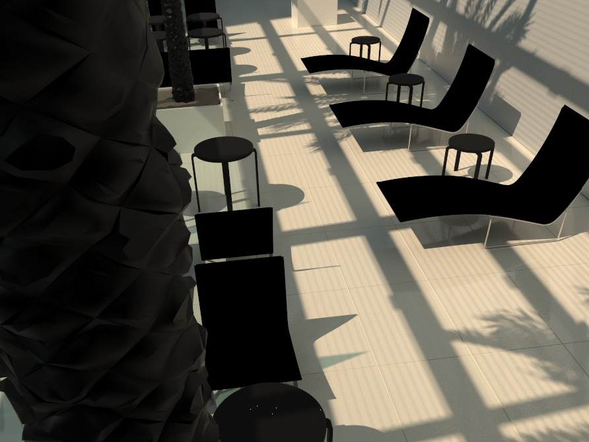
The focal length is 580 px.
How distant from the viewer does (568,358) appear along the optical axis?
4762mm

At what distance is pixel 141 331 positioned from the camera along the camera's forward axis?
0.56m

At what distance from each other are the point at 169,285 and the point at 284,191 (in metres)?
7.02

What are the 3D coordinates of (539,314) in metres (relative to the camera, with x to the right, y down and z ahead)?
(2.26, 0.86, 5.29)

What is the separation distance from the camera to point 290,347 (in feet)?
14.8

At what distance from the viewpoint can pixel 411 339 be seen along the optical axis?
197 inches

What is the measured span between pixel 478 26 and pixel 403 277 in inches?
249

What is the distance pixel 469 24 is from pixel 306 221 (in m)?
5.92

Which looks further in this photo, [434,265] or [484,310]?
[434,265]

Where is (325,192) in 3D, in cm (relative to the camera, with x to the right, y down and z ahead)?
(39, -35, 755)

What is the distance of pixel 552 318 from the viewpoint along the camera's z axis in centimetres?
523

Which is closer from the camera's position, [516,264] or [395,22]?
[516,264]

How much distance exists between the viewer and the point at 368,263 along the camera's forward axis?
20.0 ft

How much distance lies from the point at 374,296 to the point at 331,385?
1.29 m

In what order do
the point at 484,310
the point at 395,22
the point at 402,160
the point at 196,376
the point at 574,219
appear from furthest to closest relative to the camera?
the point at 395,22, the point at 402,160, the point at 574,219, the point at 484,310, the point at 196,376

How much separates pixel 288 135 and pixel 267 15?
862 centimetres

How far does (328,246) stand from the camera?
6.41 metres

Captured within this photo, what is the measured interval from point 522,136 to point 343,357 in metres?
5.40

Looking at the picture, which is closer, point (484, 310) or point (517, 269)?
point (484, 310)

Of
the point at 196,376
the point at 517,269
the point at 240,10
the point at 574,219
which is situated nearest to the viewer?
the point at 196,376

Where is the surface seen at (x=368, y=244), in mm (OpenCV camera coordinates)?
(817, 264, 6420)

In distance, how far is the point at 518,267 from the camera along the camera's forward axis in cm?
597

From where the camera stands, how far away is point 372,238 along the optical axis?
21.4 ft
